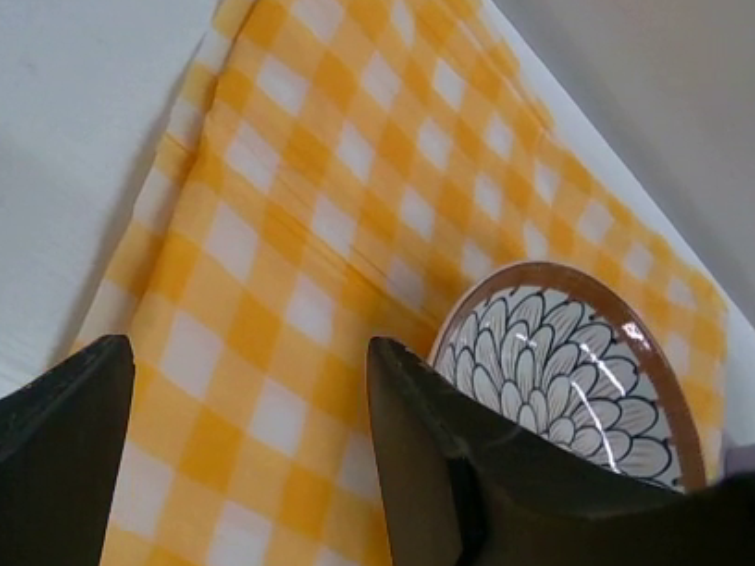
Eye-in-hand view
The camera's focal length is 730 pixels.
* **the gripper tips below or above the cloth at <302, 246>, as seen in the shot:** Below
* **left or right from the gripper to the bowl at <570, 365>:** Right
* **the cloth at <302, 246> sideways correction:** 1.3 cm right
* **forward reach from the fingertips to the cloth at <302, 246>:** 12.6 cm
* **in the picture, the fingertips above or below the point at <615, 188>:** Below
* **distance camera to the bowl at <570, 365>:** 40.9 cm
